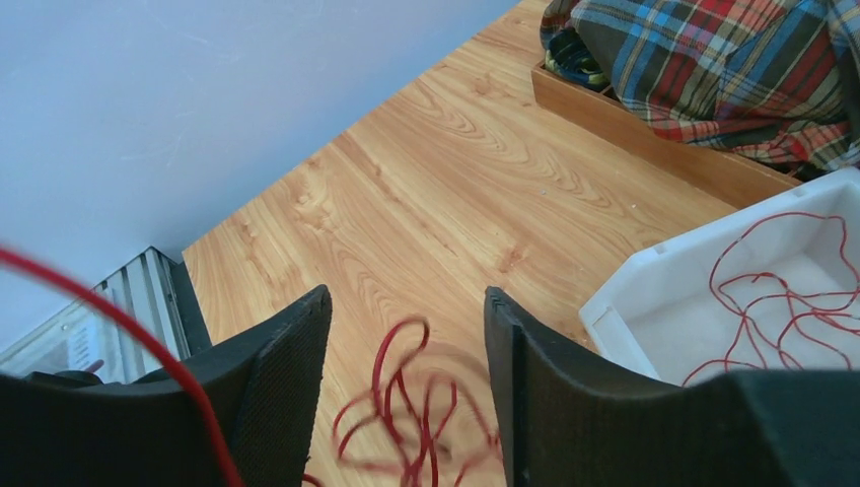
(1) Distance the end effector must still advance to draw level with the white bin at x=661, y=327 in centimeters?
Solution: 7.7
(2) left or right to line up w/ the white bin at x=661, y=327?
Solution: right
